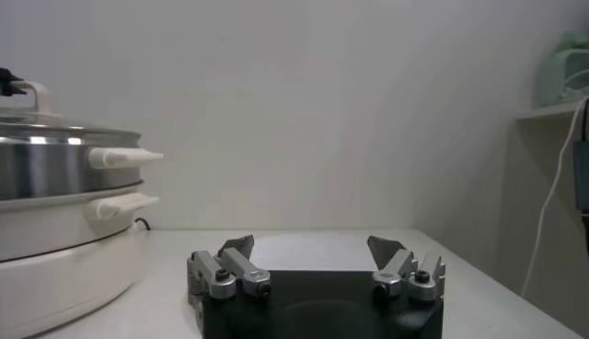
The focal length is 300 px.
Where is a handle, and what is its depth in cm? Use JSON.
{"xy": [105, 157], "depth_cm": 33.6}
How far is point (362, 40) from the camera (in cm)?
71.5
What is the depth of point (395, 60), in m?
0.720
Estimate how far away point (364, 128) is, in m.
0.735
